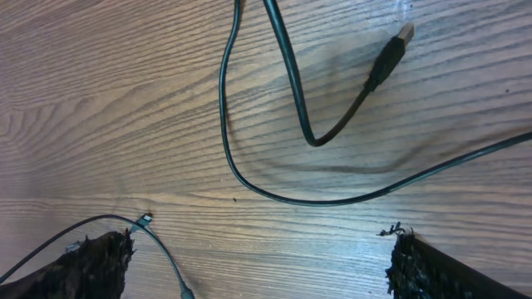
Along the line the hand is pointing, how far ahead of the fingertips does the small plug at column 392, row 53 lie? Use inches.
Answer: 4.5 in
Give me the in-plane correction for aiming the gripper at the small plug at column 392, row 53. Use inches.
Answer: right: 3.3 in and up: 2.1 in
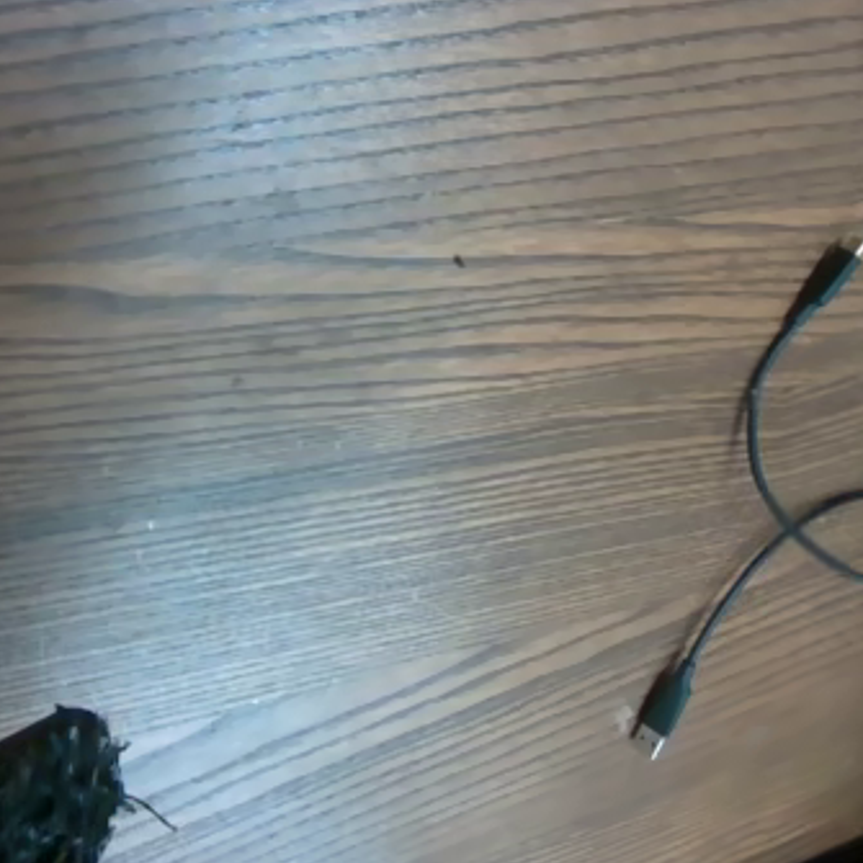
Along the line the hand is pointing, how far ahead of the fingertips does the small plug at column 671, row 691 lie? Use inches.
Answer: 9.1 in
